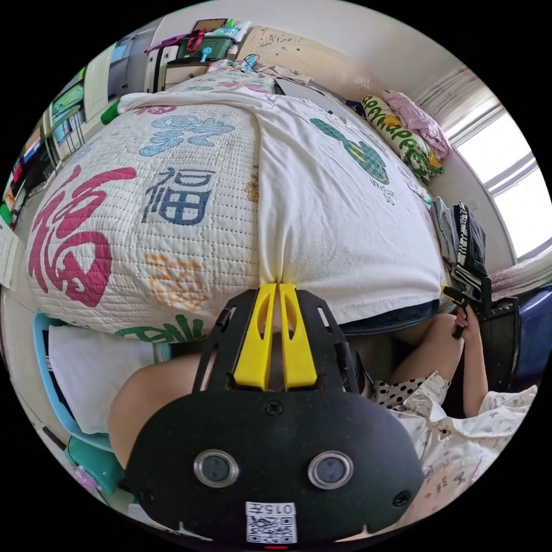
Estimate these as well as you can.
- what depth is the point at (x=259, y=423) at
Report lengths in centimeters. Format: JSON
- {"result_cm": 4.1}
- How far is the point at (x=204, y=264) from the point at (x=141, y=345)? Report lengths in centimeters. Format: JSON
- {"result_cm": 34.0}
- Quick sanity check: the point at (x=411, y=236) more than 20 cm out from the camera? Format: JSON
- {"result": true}
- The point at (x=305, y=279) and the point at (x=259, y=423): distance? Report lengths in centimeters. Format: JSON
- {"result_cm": 16.8}
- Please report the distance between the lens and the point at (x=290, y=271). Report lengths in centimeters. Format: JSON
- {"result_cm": 18.8}
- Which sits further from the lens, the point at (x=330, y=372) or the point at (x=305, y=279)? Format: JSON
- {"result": "point at (x=305, y=279)"}
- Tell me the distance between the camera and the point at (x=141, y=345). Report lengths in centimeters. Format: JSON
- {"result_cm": 29.6}
